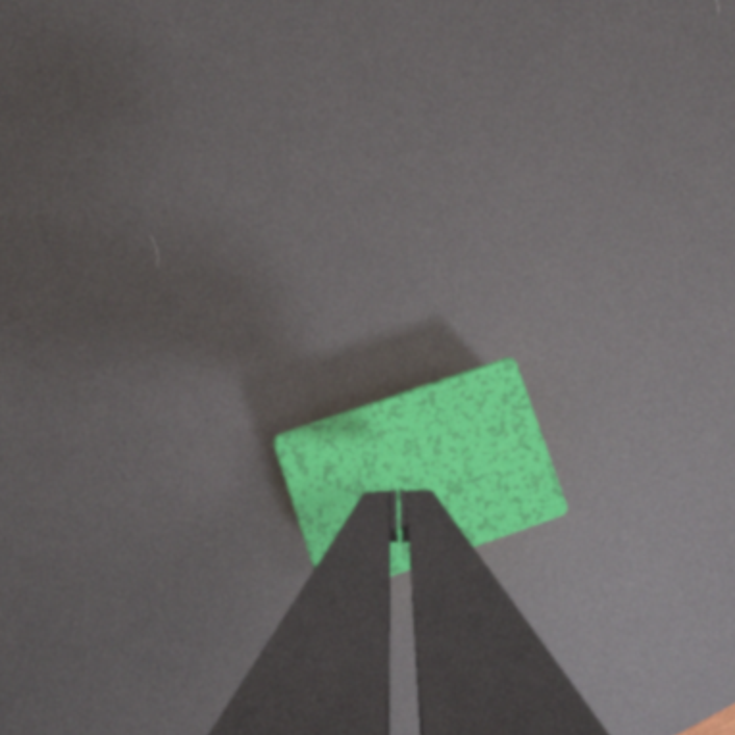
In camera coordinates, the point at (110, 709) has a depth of 7.2 in.
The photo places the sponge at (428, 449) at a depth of 6.0 in.
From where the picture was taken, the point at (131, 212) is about 8.2 in away.
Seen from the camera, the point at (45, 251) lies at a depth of 8.2 in.
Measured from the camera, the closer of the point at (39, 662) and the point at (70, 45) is the point at (39, 662).
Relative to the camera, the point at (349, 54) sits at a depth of 8.4 in.
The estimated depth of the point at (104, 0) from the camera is 8.8 in.
